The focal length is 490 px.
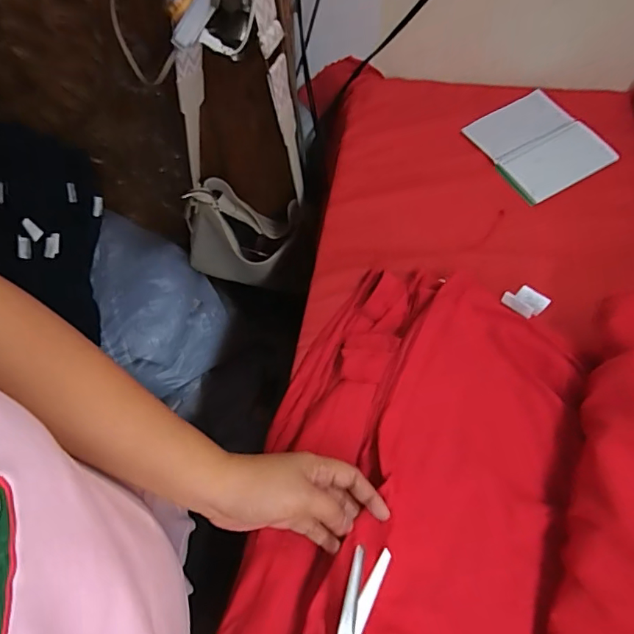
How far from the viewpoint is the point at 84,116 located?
2.634ft

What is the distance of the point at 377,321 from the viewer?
1.890 ft

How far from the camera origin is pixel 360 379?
1.771 feet

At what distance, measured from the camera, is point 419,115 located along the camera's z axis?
0.739 metres

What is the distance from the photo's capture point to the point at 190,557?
0.537 meters

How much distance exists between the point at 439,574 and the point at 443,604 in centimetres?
2.4

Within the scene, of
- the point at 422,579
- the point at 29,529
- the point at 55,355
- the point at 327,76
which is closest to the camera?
the point at 29,529

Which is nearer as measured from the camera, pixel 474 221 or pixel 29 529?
pixel 29 529

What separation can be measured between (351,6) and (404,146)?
0.706 ft

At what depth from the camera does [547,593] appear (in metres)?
0.445

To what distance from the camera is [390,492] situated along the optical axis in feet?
1.502

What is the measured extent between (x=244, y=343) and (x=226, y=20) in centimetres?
64.7

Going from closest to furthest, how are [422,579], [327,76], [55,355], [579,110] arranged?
[55,355] → [422,579] → [579,110] → [327,76]

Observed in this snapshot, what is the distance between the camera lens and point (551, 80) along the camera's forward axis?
2.424 ft

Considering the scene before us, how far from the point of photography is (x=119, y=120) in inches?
31.98

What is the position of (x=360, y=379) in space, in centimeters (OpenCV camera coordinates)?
(4.7, 6.9, 54.0)

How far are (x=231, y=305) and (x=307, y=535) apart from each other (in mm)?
674

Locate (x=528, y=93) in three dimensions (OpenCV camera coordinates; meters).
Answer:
(0.313, -0.331, 0.746)

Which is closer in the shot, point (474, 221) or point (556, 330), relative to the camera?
point (556, 330)

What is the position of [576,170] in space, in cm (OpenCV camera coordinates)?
(34.7, -19.5, 67.3)

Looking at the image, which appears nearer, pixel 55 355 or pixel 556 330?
pixel 55 355

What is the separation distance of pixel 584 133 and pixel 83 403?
2.351 feet

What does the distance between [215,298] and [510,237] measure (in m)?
0.627
